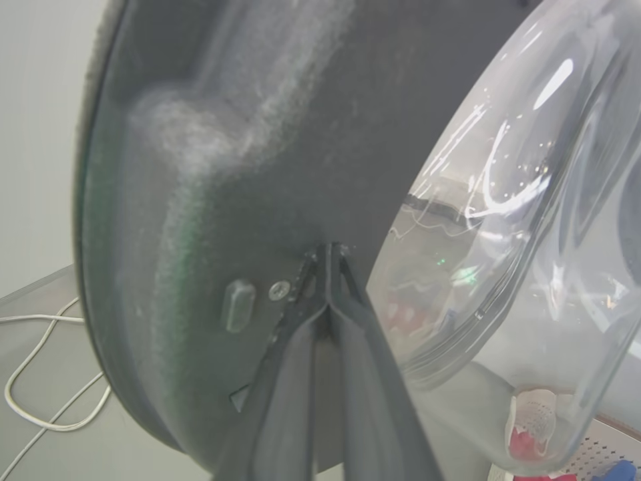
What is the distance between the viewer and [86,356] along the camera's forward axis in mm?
683

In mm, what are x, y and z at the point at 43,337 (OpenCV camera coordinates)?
(-577, 203, 708)

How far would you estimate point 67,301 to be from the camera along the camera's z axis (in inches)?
30.70

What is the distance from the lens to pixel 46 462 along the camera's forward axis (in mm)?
528

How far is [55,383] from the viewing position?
0.63 metres

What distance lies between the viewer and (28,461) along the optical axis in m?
0.53

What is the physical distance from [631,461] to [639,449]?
2.6 cm

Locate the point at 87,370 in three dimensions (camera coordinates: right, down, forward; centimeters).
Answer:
(-44.9, 25.1, 65.6)

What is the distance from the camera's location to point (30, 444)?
54.4 cm

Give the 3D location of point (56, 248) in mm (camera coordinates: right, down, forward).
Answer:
(-561, 16, 720)

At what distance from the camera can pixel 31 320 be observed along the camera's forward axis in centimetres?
73.6

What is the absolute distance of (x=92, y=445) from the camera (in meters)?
0.55

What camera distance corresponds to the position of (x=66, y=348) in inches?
27.28
